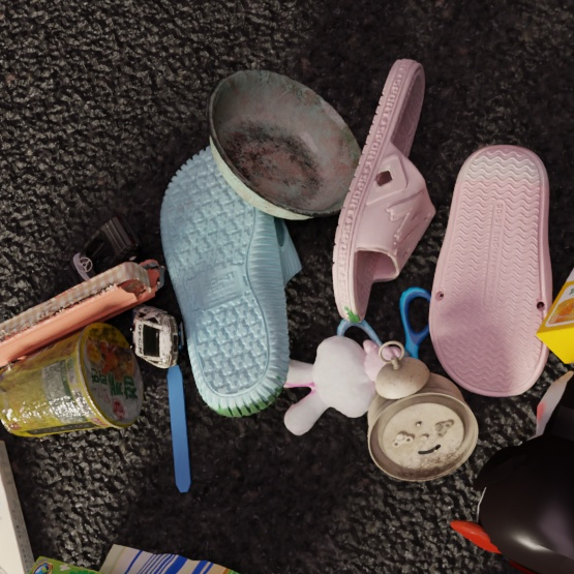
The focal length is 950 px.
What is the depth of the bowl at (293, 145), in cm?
84.8
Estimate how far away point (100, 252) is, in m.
0.867
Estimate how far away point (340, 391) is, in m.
0.833
